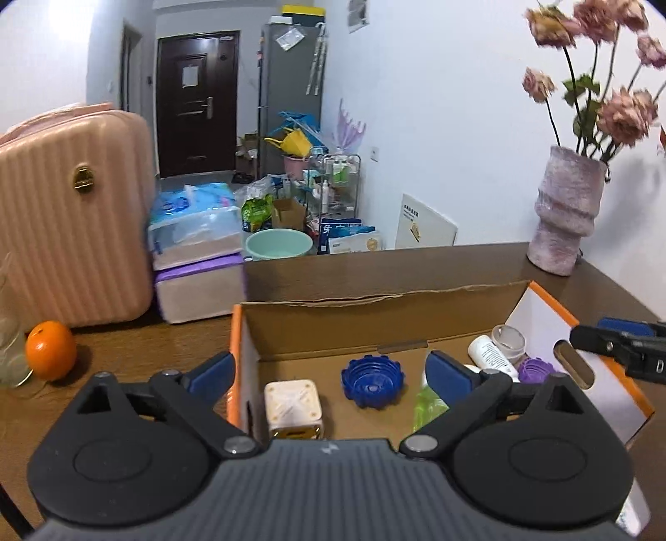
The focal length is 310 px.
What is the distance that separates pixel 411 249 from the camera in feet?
1.71

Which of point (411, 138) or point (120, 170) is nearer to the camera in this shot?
point (120, 170)

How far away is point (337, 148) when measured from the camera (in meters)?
2.21

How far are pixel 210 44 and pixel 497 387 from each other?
15.264ft

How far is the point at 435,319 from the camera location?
0.31 meters

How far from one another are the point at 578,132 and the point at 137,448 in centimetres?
61.6

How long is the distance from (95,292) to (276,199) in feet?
7.51

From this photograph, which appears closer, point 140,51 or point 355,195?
point 355,195

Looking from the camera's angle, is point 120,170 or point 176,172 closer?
point 120,170

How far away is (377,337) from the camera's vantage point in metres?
0.30

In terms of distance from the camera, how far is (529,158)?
73.3cm

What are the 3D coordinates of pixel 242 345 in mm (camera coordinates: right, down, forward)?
(-66, 50, 219)

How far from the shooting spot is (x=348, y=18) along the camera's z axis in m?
1.65

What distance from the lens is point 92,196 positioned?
0.703ft

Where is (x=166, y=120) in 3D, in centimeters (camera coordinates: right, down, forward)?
(-226.5, -213.7, 340.9)

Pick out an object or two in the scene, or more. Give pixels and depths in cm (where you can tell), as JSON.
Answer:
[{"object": "pink suitcase", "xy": [71, 217], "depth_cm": 21.2}, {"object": "cream cube", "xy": [294, 410], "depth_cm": 20.4}, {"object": "orange", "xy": [51, 351]}, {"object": "open cardboard box", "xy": [333, 329], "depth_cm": 28.1}, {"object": "blue ridged cap", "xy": [374, 382], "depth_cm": 24.7}]

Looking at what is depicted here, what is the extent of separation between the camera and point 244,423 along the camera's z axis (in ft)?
0.54

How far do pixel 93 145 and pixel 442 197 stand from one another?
119.5 centimetres
